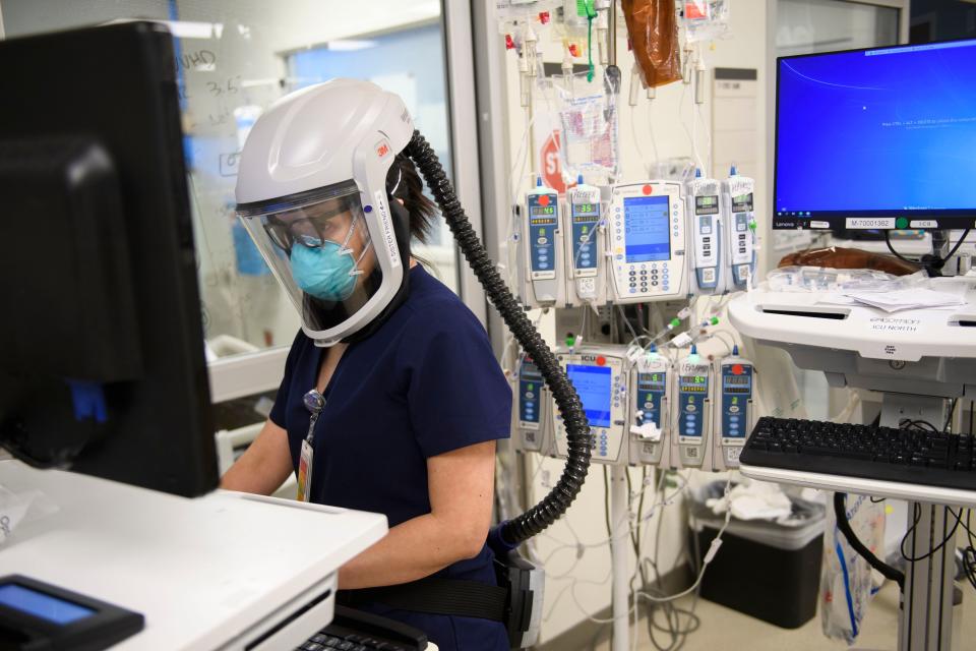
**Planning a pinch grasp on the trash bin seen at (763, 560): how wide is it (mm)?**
300 mm

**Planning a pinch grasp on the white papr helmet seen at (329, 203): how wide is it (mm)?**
212 mm

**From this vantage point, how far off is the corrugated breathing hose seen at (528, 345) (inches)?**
73.5 in

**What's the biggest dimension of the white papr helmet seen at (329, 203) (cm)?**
34.4 cm

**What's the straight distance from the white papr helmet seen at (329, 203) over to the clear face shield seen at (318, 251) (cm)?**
6.8 cm

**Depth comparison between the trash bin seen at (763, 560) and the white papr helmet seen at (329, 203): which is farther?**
The trash bin

